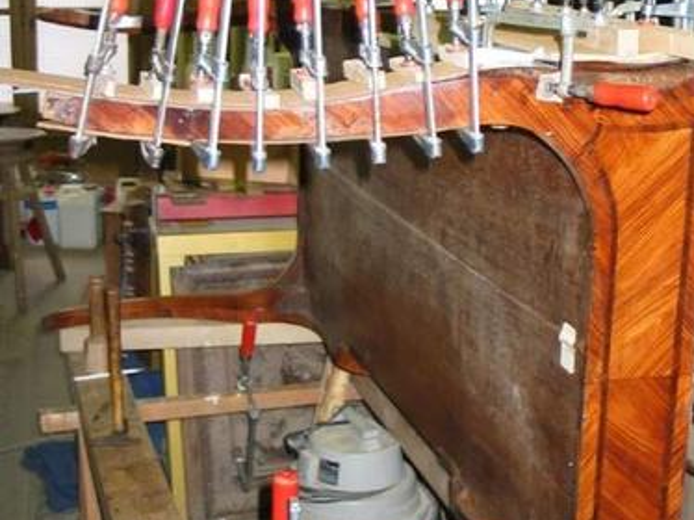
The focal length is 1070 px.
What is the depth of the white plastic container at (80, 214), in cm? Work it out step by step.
Edge pixels: (77, 184), (77, 251)
Real size ~ 36.7 cm
Size in the image = 251 - 184 = 67 px
Depth = focal length * real size / size in the image = 1070 * 36.7 / 67 = 586.1 cm
